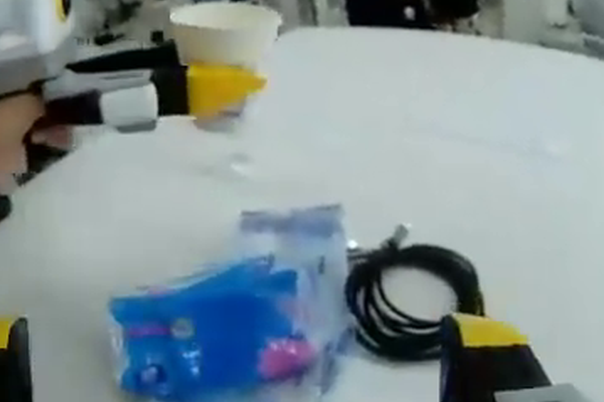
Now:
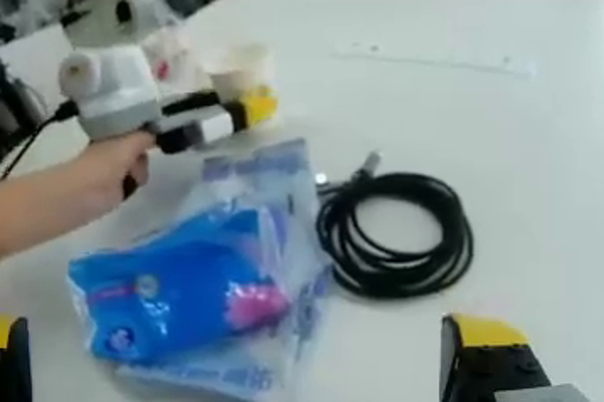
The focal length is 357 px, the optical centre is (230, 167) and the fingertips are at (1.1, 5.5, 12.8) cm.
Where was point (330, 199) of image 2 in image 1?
[359, 264]
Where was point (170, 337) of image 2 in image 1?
[201, 378]
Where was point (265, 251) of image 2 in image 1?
[300, 309]
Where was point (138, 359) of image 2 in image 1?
[167, 395]
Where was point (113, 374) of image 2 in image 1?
out of view
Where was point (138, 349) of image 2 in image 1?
[168, 386]
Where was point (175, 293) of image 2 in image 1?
[210, 338]
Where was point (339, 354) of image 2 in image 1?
out of view
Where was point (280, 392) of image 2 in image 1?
out of view
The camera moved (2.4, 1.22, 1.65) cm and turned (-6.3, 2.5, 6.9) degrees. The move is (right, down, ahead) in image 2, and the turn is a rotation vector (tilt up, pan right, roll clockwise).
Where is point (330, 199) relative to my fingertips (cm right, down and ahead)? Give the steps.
In image 1: (359, 264)
Lens distortion: too large to triangulate
Estimated depth ≈ 25.9 cm
Right of the camera ≈ 7.5 cm
Down from the camera ≈ 2.4 cm
Offset = (right, down, depth) - fingertips = (7.5, 2.4, 25.9) - (1.1, 5.5, 12.8) = (6.4, -3.1, 13.1) cm
Would closing now pinch that exact spot? no
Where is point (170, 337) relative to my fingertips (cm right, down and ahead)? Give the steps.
In image 1: (201, 378)
Lens distortion: too large to triangulate
Estimated depth ≈ 19.5 cm
Right of the camera ≈ -3.6 cm
Down from the camera ≈ 10.2 cm
Offset = (right, down, depth) - fingertips = (-3.6, 10.2, 19.5) - (1.1, 5.5, 12.8) = (-4.7, 4.7, 6.7) cm
Would closing now pinch that exact spot? no
